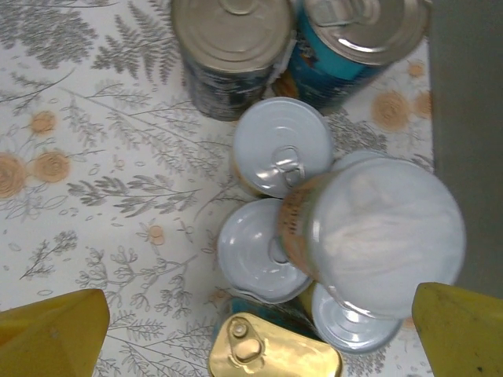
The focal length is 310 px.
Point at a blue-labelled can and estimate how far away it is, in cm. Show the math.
Location: (350, 39)
Edge pixels: (297, 29), (391, 63)
Apparent size = √((391 - 297)² + (63 - 29)²) = 100 px
Physical size ≈ 6.3 cm
Distance from the camera = focal length × physical size / apparent size = 310 × 6.3 / 100 = 19.5 cm
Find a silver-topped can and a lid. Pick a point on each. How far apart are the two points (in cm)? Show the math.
Silver-topped can: at (234, 41), depth ≈ 18.1 cm
Lid: at (284, 144), depth ≈ 22.7 cm
Difference in the image plane ≈ 6.5 cm
Depth difference = 22.7 - 18.1 = 4.6 cm
Distance = √(difference in the image plane² + depth difference²) = √(6.5² + 4.6²) = 8.0 cm
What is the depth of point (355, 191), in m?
0.139
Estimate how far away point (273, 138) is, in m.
0.226
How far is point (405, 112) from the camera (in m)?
0.307
